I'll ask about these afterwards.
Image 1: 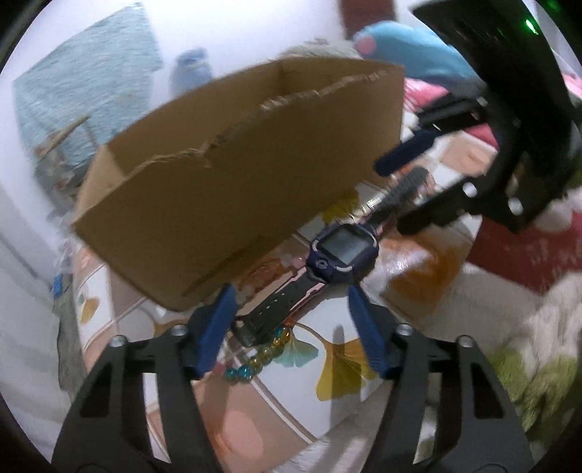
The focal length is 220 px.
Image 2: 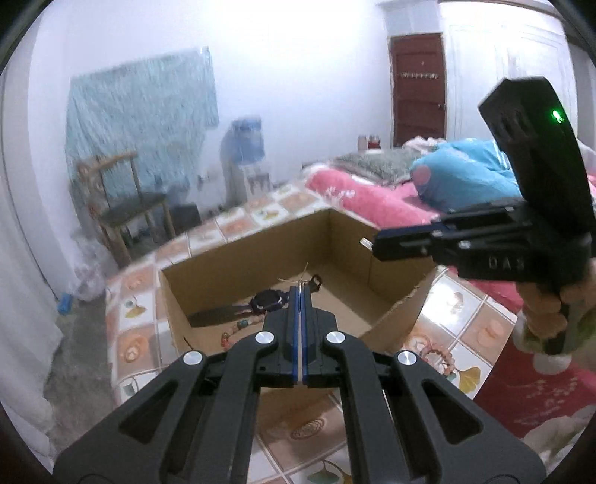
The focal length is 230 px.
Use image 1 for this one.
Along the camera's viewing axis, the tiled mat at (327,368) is 10.1 centimetres out.
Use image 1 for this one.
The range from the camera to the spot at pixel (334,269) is 12.3 centimetres.
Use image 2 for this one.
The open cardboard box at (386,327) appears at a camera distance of 20.5 centimetres.
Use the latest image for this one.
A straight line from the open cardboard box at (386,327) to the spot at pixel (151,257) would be 54.8 centimetres long.
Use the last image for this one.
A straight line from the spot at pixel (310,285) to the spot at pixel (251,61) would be 197.0 centimetres long.
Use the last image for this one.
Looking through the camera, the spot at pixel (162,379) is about 5.4 centimetres away.
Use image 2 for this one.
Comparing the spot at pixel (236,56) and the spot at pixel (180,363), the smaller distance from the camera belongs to the spot at pixel (180,363).
